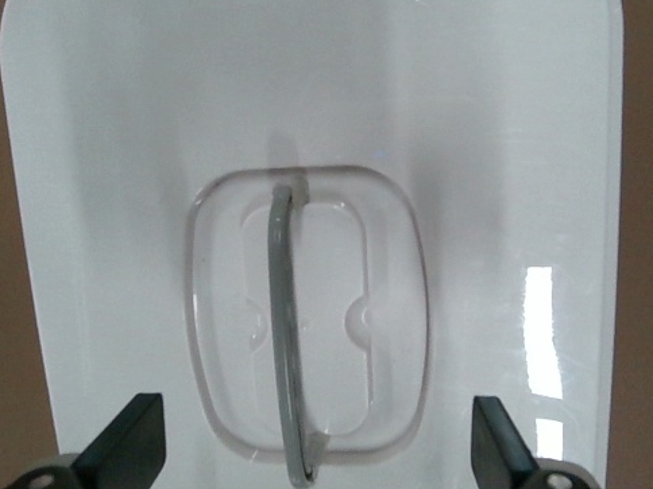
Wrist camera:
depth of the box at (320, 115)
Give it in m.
~0.19 meters

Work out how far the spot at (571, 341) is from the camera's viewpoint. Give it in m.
~0.19 meters

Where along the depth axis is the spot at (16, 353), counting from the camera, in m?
~0.41 meters

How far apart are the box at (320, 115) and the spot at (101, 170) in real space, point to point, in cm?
~9 centimeters

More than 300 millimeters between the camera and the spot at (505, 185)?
No

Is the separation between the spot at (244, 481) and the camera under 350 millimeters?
Yes

